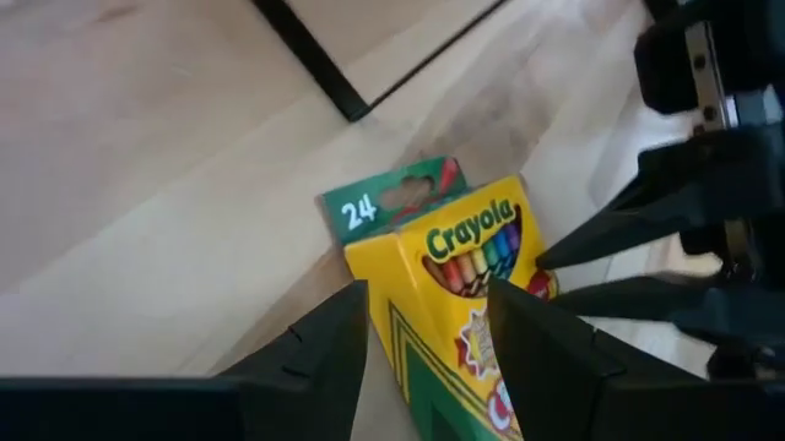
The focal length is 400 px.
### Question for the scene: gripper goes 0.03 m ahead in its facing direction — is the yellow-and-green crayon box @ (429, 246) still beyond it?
No.

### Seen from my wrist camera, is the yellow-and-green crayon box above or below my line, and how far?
0.006 m up in the tool frame.

